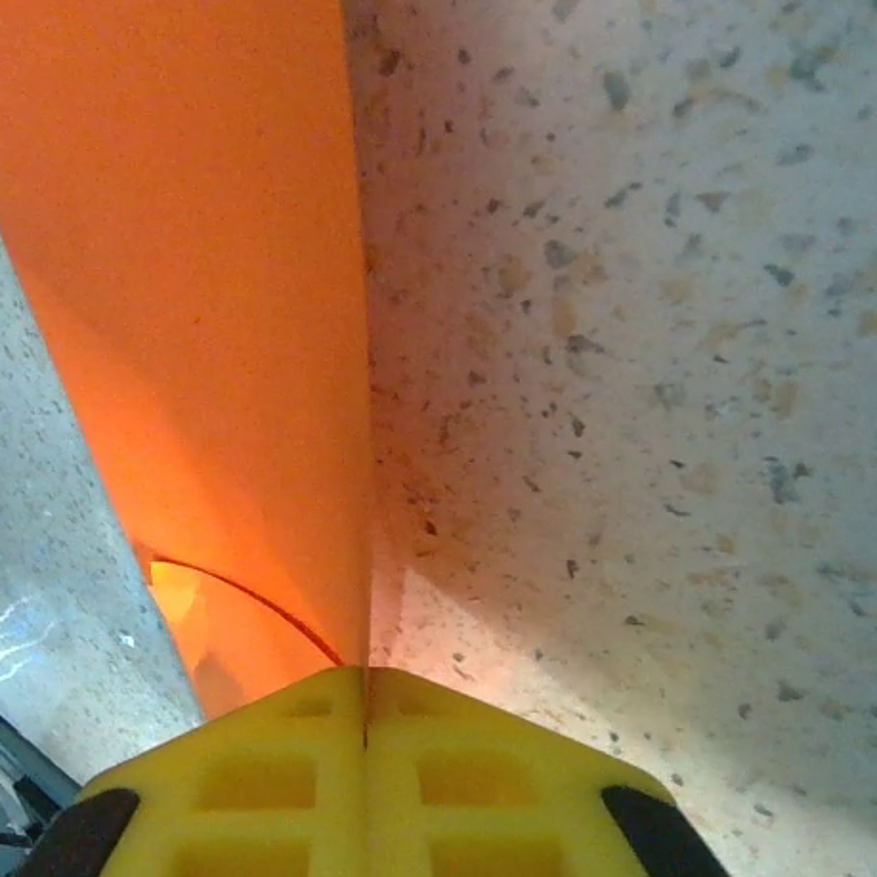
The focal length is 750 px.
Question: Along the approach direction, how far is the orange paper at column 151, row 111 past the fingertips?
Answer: 1.7 in

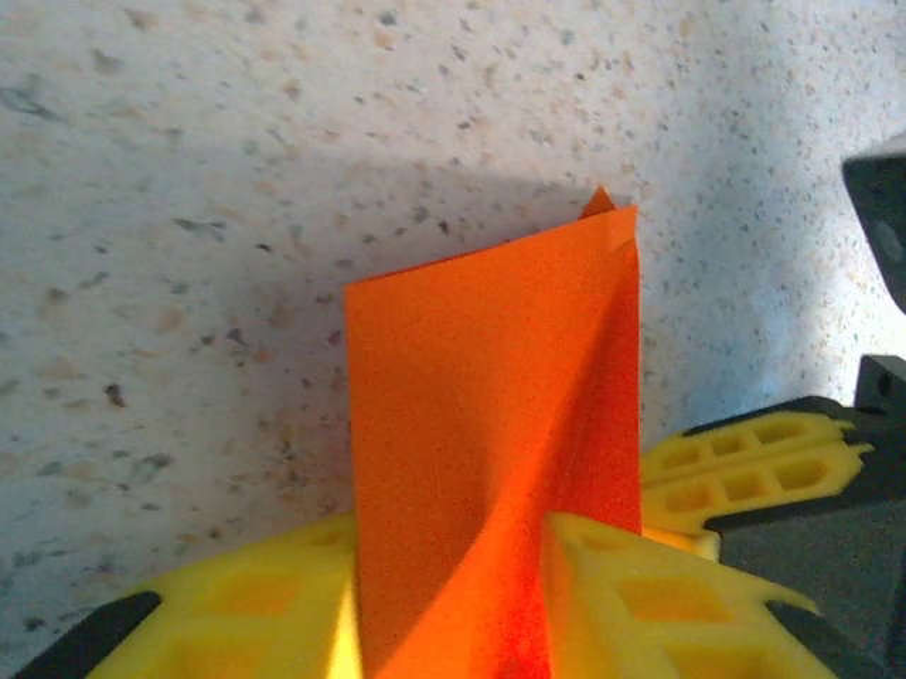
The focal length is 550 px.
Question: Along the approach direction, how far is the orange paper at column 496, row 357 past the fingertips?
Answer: 0.7 in

